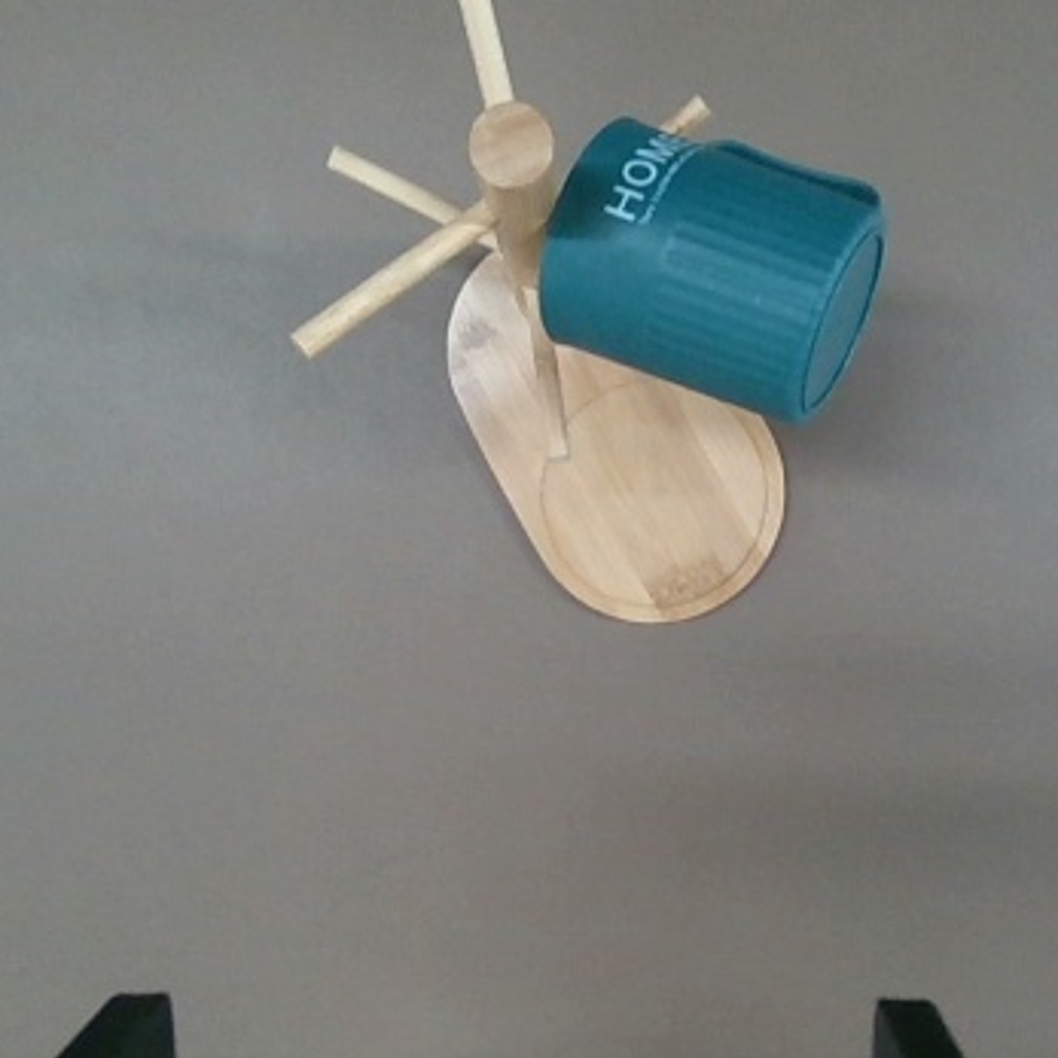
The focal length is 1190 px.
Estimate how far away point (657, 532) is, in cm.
63.0
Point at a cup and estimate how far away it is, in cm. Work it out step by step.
Location: (714, 272)
Edges: (672, 379), (749, 147)
Apparent size = sqrt((749 - 672)^2 + (379 - 147)^2) = 244 px
Real size ≈ 8.1 cm
Depth = focal length * real size / apparent size = 1190 * 8.1 / 244 = 39.5 cm
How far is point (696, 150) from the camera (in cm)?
38.8
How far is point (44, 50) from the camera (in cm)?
60.3
